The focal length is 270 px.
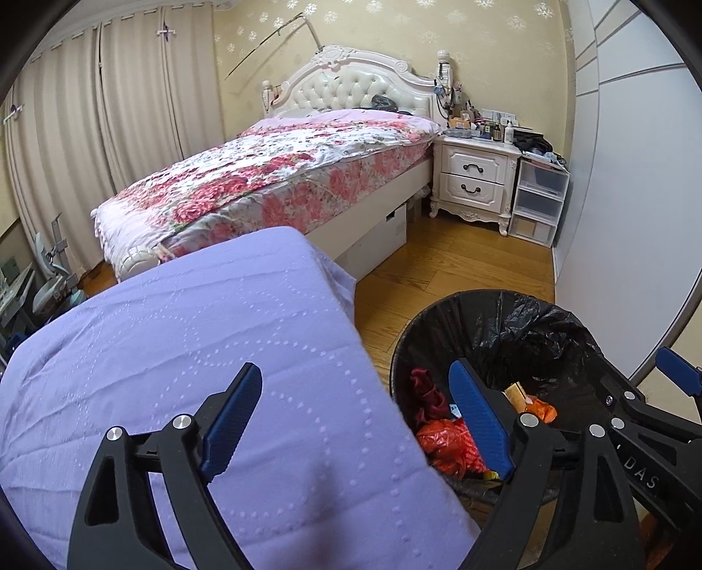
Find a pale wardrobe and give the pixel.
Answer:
(635, 175)

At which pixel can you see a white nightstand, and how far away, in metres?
(474,175), 1.385 metres

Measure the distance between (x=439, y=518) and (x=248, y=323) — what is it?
0.668 feet

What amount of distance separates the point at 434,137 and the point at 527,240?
878 mm

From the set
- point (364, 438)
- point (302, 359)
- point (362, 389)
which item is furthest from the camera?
point (302, 359)

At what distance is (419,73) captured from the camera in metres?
1.447

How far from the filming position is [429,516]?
10.1cm

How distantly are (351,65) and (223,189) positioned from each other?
1.903 metres

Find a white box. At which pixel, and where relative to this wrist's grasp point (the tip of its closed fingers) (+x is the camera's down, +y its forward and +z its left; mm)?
(381,245), offset (-275, 1165, -133)

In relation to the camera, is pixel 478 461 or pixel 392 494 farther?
pixel 478 461

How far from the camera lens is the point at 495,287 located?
116.5 centimetres

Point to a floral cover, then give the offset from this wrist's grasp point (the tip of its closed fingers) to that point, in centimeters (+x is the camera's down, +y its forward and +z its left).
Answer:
(263, 175), offset (-36.2, 52.6, 25.1)

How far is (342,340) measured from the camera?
19.9 cm

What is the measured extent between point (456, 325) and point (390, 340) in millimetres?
689

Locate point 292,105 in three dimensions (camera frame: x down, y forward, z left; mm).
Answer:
(-1825, 2072, 600)

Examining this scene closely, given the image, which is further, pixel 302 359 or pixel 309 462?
pixel 302 359

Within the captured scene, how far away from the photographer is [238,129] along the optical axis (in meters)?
2.587

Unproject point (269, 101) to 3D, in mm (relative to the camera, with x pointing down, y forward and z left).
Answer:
(-2019, 2185, 892)

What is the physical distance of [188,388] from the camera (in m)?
0.172

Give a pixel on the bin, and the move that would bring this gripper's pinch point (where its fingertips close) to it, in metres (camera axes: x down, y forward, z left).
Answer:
(482, 301), offset (-0.026, 0.201, -0.171)

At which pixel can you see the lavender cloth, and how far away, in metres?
(175, 350), 0.201 metres

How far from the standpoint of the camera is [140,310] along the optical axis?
0.817 ft

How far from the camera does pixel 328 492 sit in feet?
0.382
